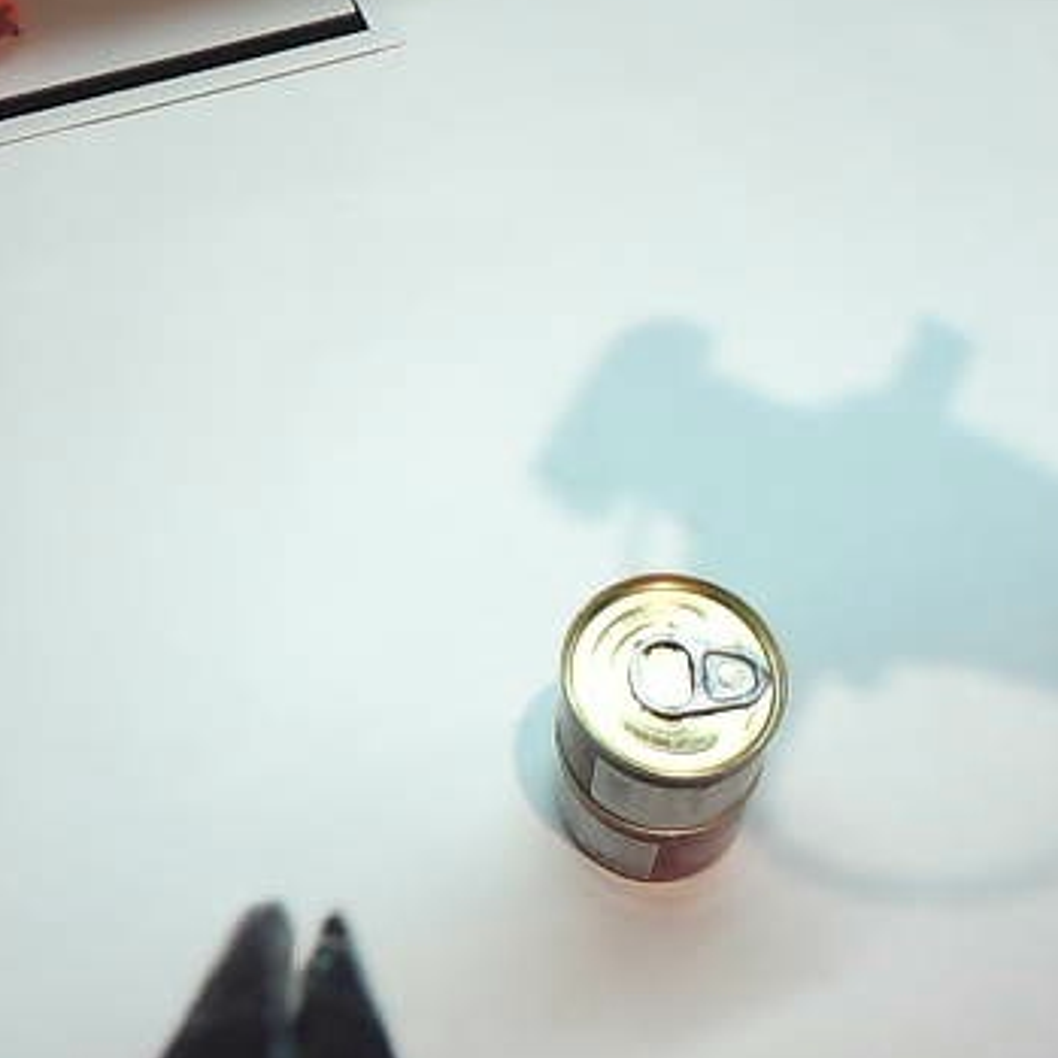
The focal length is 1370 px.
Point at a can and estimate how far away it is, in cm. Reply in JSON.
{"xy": [671, 668], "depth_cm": 33.6}
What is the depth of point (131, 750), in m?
0.40
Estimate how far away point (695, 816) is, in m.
0.34
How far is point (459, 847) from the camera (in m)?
0.38
